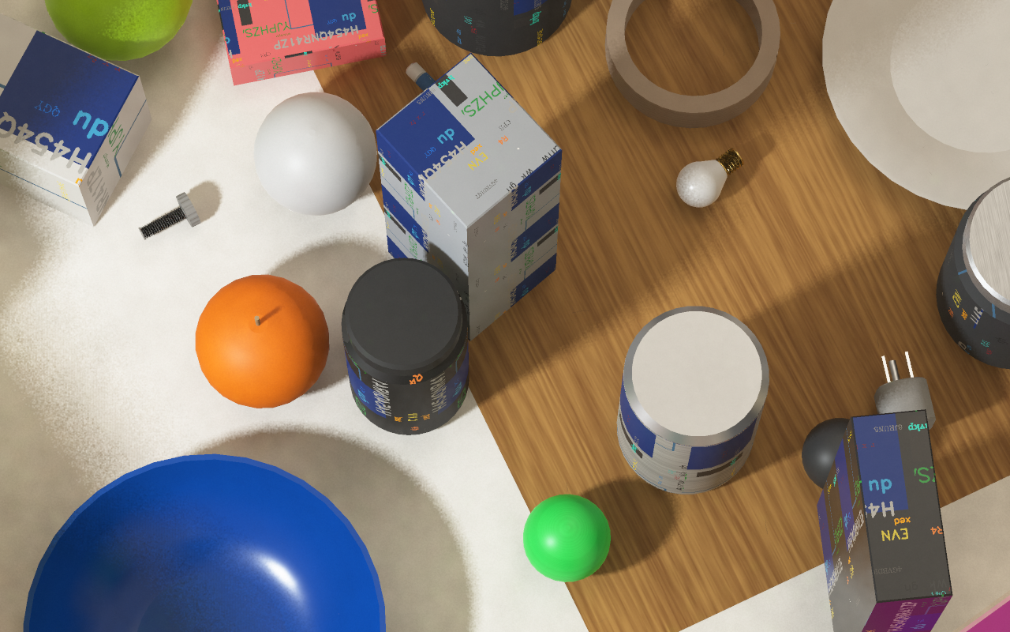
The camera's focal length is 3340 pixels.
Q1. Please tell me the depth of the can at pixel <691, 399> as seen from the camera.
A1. The can at pixel <691, 399> sits 169 cm from the camera.

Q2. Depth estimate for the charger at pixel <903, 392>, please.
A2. The charger at pixel <903, 392> has a depth from the camera of 176 cm.

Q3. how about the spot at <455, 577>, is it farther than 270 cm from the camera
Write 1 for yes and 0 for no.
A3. 0

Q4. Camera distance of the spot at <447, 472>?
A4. The range from the camera to the spot at <447, 472> is 179 cm.

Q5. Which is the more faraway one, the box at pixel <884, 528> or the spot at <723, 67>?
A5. In terms of distance to the camera, between the box at pixel <884, 528> and the spot at <723, 67> the larger belongs to the spot at <723, 67>.

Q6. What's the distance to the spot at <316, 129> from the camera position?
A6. The distance between the lens and the spot at <316, 129> is 177 cm.

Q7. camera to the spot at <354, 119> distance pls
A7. Along the camera's viewing axis, the spot at <354, 119> is 179 cm out.

